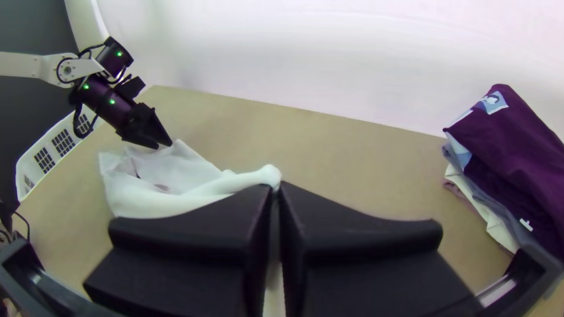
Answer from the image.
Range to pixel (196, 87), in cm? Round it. ~74 cm
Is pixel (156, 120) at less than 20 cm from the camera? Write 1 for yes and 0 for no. 0
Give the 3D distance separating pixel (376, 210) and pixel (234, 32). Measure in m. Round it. ~0.52 m
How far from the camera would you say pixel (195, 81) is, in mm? ~721 mm
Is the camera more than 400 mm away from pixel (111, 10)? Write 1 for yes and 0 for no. 1
